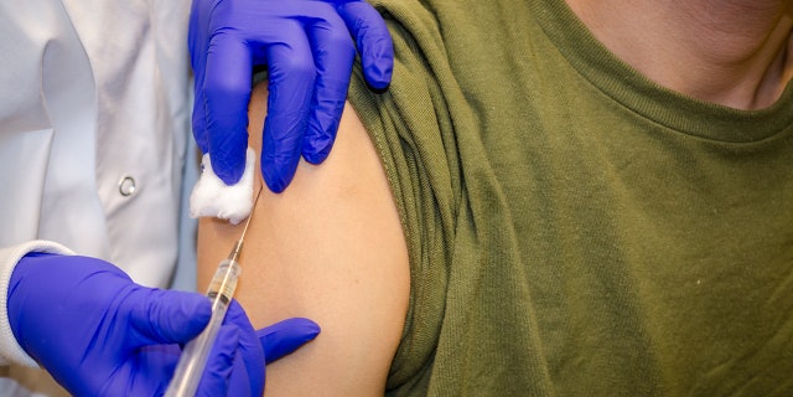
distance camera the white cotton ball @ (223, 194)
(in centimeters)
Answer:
53.6 centimeters
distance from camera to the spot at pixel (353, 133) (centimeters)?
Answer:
55.2 centimeters
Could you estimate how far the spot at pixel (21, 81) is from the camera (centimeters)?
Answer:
56.7 centimeters
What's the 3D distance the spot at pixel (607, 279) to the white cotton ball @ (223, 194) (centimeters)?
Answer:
19.4 centimeters
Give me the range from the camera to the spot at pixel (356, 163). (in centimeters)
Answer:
54.5 centimeters
